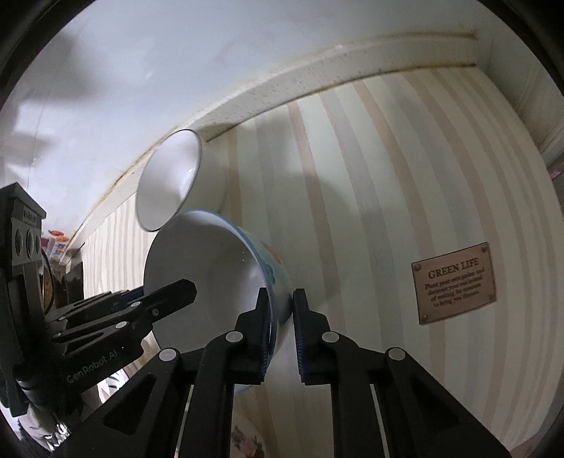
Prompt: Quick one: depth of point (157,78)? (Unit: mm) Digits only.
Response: 152

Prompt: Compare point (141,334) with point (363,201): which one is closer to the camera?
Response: point (141,334)

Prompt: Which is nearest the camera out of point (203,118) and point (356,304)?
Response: point (356,304)

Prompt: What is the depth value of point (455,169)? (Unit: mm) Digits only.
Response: 130

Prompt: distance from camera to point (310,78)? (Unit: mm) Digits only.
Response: 182

